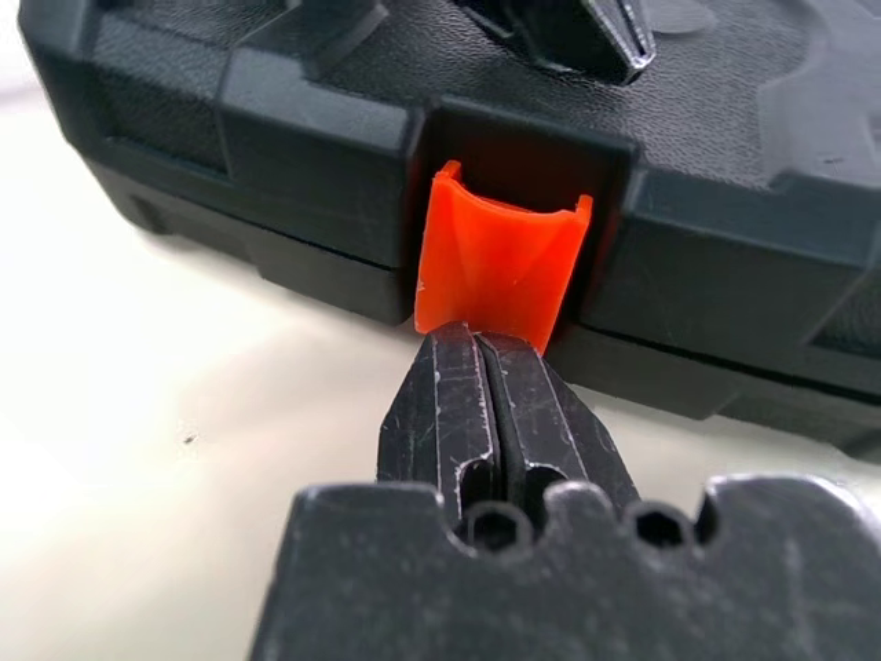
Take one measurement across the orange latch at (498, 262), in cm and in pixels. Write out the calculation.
Actual span ≈ 2.4 cm
Opposite edges: (423, 243), (568, 281)
Apparent span = sqrt((568 - 423)^2 + (281 - 243)^2) = 150 px
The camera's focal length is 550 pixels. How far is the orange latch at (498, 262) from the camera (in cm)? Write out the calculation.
Distance from the camera = focal length * actual span / apparent span = 550 * 2.4 / 150 = 8.8 cm
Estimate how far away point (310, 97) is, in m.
0.086
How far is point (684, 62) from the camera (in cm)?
9.9
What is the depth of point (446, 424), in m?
0.065
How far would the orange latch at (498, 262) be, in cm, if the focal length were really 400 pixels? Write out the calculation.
Distance from the camera = focal length * actual span / apparent span = 400 * 2.4 / 150 = 6.4 cm
